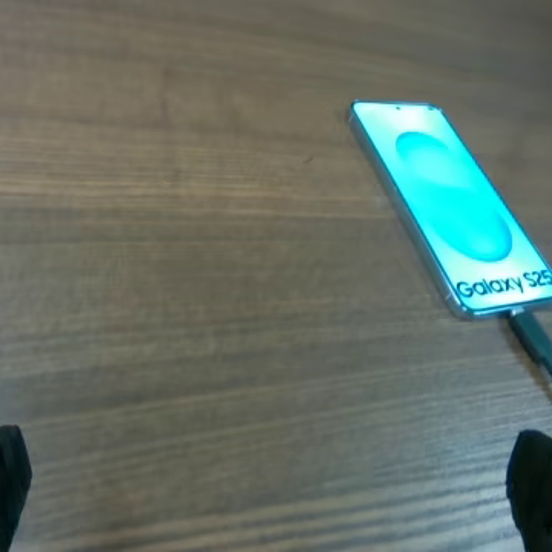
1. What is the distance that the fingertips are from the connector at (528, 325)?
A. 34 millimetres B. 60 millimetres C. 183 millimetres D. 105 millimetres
C. 183 millimetres
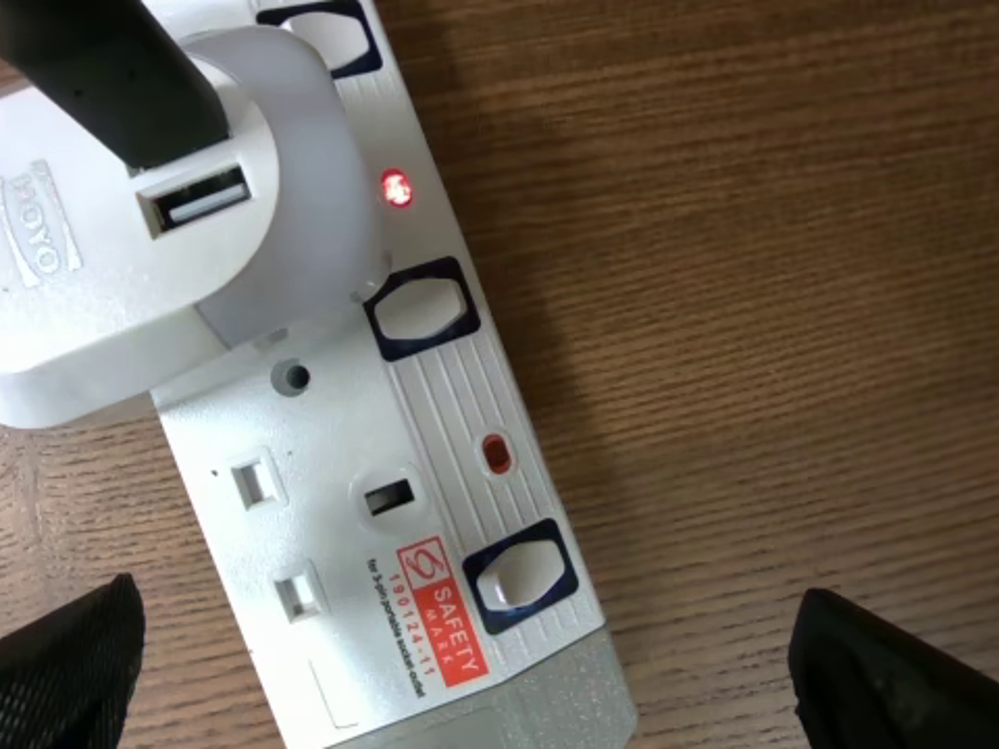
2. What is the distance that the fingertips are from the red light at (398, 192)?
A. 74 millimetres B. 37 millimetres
A. 74 millimetres
